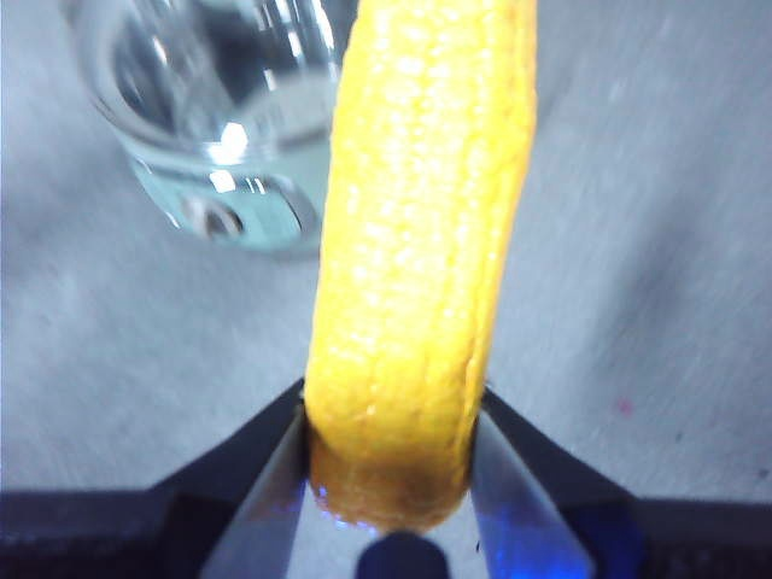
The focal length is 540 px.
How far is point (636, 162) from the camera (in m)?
0.43
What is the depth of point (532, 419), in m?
0.36
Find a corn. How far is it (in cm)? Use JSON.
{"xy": [416, 267], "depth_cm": 12.4}
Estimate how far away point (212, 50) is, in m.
0.43
